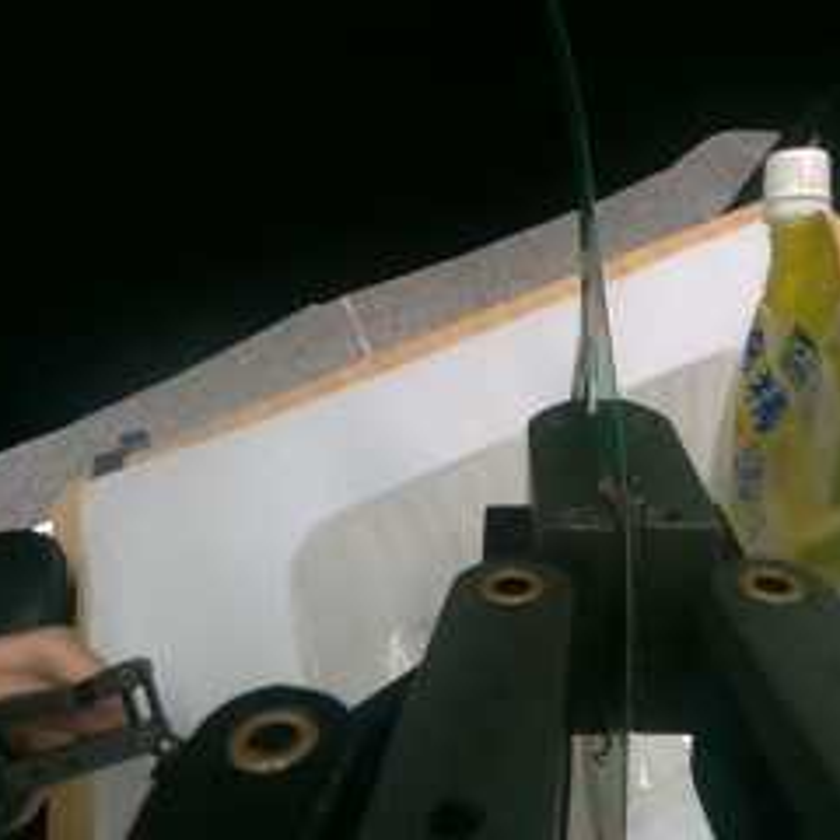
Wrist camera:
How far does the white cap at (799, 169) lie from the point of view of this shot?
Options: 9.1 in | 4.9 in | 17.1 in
9.1 in
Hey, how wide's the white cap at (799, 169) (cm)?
1.9 cm
